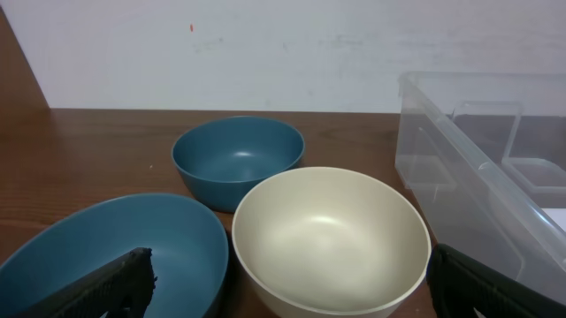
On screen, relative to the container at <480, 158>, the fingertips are lower.
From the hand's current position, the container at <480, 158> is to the right.
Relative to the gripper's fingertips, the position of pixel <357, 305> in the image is lower.
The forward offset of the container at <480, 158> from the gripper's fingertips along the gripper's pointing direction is 4.7 in.
